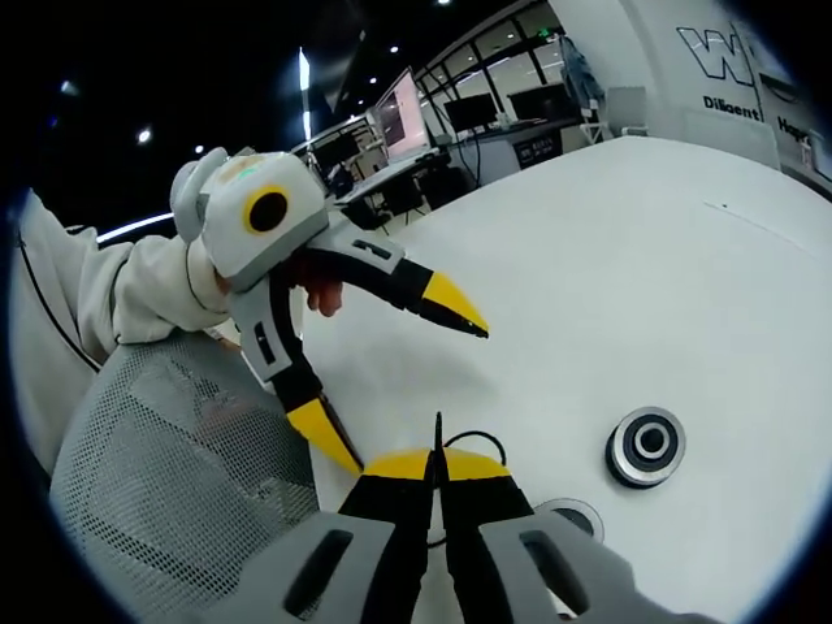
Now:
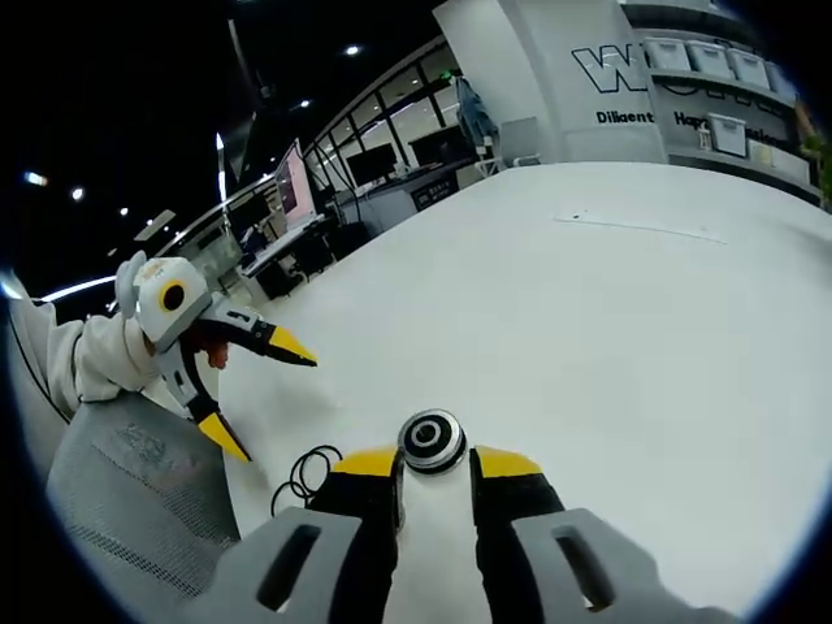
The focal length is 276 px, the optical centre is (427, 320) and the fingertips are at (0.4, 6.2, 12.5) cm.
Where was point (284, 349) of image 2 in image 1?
[444, 307]
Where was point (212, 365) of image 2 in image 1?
[313, 307]
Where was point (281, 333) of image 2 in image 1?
[440, 283]
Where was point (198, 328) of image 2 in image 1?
[302, 260]
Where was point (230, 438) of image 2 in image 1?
[333, 431]
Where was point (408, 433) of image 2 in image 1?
[632, 436]
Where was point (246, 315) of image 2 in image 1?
[385, 248]
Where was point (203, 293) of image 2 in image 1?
[318, 209]
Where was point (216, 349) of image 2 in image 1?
[324, 289]
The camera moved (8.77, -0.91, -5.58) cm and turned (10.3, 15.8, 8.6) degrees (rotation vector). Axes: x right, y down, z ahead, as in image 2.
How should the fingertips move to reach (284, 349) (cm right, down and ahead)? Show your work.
Same point in image 1: (444, 307)
Lens distortion: too large to triangulate
Estimated depth ≈ 21.6 cm
Right of the camera ≈ -12.4 cm
Down from the camera ≈ 2.5 cm
From the fingertips = (right, down, depth) − fingertips = (-12.4, 2.5, 21.6) − (0.4, 6.2, 12.5) = (-12.8, -3.7, 9.1) cm
Is that point where the fingertips would close? no
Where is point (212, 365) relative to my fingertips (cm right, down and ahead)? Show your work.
Same point in image 1: (313, 307)
Lens distortion: too large to triangulate
Estimated depth ≈ 22.7 cm
Right of the camera ≈ -23.0 cm
Down from the camera ≈ 4.9 cm
From the fingertips = (right, down, depth) − fingertips = (-23.0, 4.9, 22.7) − (0.4, 6.2, 12.5) = (-23.4, -1.3, 10.2) cm
Is that point where the fingertips would close? no
